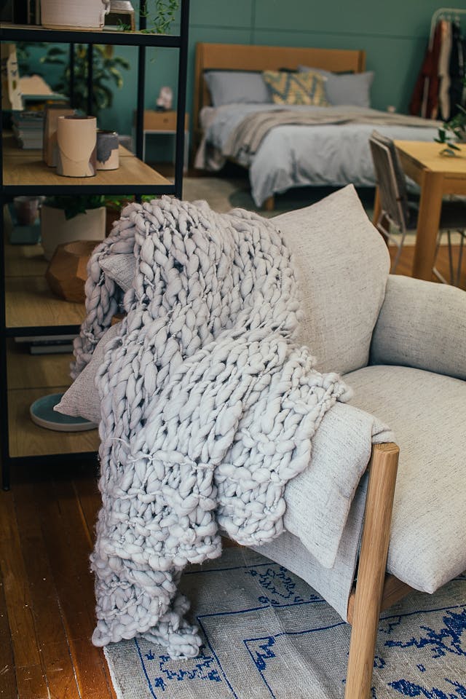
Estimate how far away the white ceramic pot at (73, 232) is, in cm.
253.5
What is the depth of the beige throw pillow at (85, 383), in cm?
164.7
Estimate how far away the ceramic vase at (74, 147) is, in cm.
206.8
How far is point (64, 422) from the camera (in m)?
2.377
